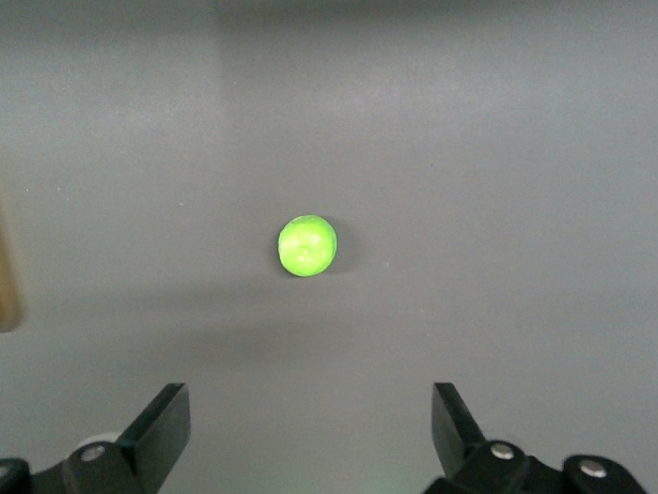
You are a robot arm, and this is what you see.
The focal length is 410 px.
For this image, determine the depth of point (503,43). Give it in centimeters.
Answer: 51.2 cm.
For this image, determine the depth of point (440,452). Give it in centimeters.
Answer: 13.4 cm.
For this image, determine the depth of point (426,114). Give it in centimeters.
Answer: 53.0 cm.
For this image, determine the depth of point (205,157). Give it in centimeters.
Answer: 54.1 cm.
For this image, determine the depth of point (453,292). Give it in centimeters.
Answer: 58.2 cm.
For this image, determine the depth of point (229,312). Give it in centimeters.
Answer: 58.8 cm.
